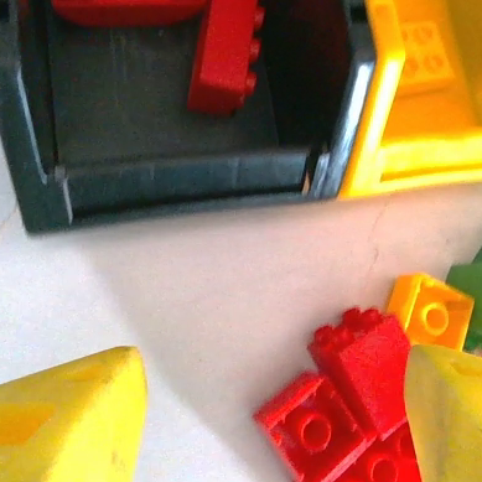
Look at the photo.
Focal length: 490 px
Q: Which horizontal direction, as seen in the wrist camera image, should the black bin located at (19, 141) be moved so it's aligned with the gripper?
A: right
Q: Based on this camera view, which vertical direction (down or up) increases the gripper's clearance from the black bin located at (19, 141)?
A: down
